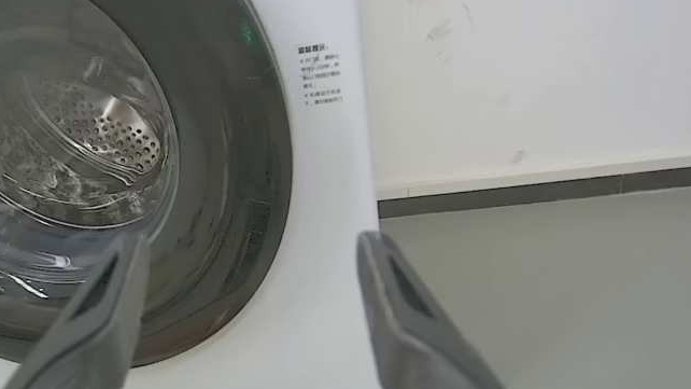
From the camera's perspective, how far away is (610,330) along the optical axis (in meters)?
0.84

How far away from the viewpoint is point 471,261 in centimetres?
101.5

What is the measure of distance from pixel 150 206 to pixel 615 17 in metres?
0.86

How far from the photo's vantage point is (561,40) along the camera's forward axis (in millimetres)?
1015

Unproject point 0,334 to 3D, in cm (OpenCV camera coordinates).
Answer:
(-36.4, 14.8, 50.1)

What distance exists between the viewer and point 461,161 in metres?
1.11

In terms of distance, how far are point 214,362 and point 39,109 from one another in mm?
317

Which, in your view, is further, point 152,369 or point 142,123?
point 152,369

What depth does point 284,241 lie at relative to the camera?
1.584ft

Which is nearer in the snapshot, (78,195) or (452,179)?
(78,195)

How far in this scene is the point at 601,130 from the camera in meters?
1.09

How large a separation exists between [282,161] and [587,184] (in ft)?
2.94

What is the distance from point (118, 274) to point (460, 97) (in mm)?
1012

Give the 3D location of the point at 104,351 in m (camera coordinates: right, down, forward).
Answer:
(-0.039, 0.026, 0.080)

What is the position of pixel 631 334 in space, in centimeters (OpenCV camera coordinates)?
(39.7, 19.9, 82.7)

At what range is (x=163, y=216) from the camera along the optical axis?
1.533ft

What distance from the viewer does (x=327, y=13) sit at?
39.0 centimetres

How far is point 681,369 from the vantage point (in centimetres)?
76.7

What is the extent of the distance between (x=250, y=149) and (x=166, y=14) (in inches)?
4.44

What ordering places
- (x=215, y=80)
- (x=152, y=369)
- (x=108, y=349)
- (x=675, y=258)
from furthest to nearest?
(x=675, y=258) → (x=152, y=369) → (x=215, y=80) → (x=108, y=349)

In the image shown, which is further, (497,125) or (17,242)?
(497,125)

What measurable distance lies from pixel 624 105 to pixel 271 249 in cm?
86.7

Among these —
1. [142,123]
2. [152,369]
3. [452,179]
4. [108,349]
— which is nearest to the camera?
[108,349]
